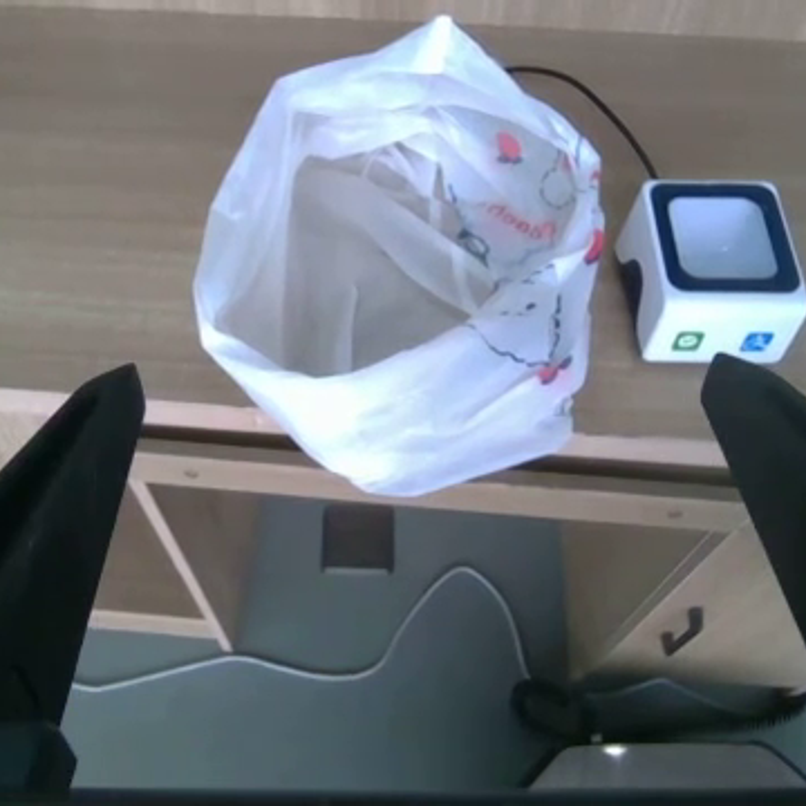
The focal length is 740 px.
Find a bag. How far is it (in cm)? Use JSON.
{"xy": [406, 247], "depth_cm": 53.8}
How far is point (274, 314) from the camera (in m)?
0.47
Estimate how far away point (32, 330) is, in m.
0.50
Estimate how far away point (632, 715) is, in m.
1.03
